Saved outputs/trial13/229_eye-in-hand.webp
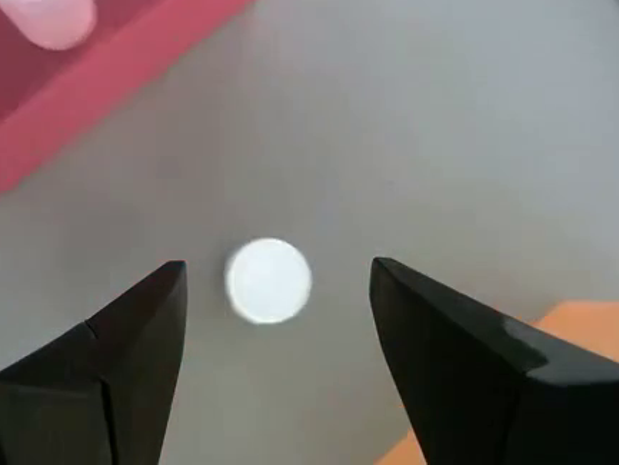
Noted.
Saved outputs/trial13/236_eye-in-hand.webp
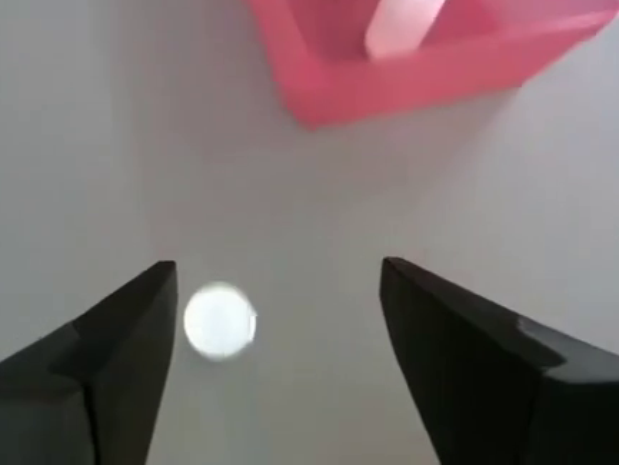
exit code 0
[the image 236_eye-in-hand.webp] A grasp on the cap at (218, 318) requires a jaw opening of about 0.028 m.
